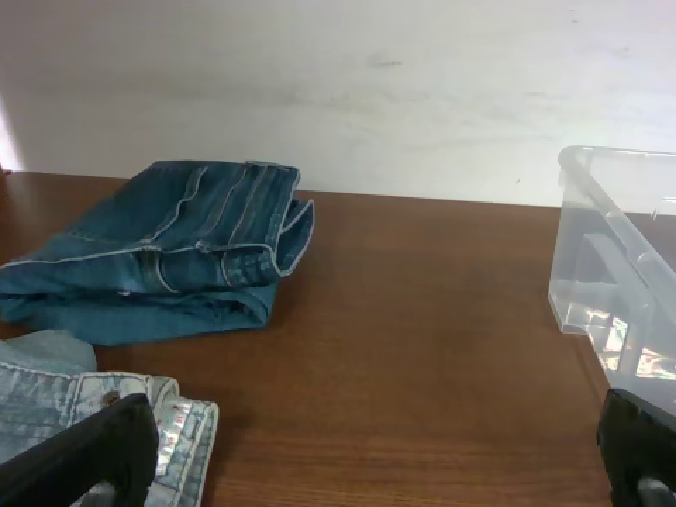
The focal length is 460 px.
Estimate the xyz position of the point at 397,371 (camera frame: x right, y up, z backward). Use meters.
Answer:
(0.046, -0.088, -0.340)

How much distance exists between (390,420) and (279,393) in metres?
0.08

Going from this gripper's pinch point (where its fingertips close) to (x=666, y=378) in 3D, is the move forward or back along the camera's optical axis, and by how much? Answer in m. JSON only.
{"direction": "forward", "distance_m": 0.115}

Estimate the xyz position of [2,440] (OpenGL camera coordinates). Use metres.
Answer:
(-0.185, -0.104, -0.270)

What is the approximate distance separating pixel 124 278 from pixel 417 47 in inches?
15.71

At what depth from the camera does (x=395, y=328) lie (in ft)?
1.26

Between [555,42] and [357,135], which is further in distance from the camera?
[357,135]

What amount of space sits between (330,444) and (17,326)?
0.28 m

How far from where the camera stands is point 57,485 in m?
0.07

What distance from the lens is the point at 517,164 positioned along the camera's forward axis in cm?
57.4

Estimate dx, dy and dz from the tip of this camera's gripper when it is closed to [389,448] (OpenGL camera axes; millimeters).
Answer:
(24, -88, -188)

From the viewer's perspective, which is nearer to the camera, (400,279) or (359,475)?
(359,475)

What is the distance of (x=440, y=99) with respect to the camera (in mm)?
551

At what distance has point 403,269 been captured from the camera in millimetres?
462

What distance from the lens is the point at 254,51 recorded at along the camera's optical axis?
1.846ft

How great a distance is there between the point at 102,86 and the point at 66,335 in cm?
39.6

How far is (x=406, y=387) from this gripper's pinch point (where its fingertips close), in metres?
0.24

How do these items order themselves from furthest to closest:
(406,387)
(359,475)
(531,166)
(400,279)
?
1. (531,166)
2. (400,279)
3. (406,387)
4. (359,475)

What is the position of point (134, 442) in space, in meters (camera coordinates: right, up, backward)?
(-0.039, -0.036, -0.091)

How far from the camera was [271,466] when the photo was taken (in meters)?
0.28

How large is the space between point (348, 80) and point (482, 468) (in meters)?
0.45

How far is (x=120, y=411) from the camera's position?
87mm

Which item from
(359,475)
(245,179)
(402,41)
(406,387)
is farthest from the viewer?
(402,41)

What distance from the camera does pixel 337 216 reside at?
57.0 cm

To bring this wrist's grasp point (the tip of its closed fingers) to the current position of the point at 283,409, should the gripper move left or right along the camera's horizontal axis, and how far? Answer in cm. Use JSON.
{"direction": "left", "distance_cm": 4.4}

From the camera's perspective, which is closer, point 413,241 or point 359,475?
point 359,475

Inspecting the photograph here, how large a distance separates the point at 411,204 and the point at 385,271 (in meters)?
0.17
